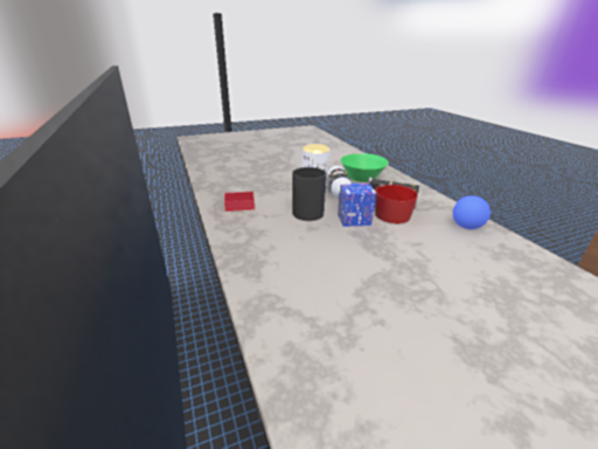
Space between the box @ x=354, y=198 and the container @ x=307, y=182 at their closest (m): 0.031
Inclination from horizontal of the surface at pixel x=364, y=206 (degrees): 90
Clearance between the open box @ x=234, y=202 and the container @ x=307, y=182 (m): 0.089
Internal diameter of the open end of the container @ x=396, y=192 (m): 0.090
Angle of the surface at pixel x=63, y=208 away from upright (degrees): 0
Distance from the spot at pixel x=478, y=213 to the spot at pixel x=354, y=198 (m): 0.252
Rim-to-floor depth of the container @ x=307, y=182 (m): 0.096
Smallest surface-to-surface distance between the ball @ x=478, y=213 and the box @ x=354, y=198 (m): 0.172
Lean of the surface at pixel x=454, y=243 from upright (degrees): 90
